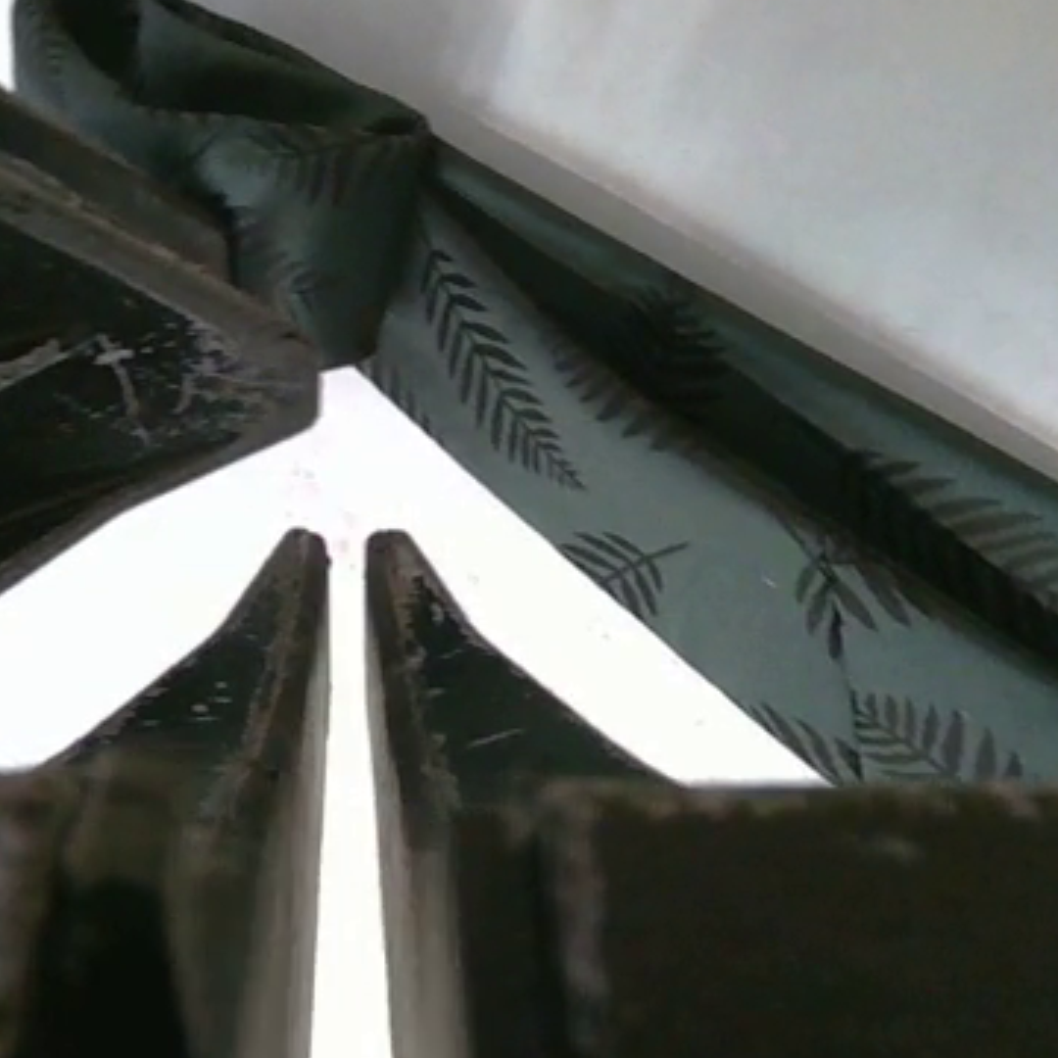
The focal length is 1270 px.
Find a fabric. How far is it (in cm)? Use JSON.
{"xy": [938, 621], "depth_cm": 14.7}
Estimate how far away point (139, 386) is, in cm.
13.8
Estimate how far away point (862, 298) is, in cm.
15.3
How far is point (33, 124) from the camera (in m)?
0.15
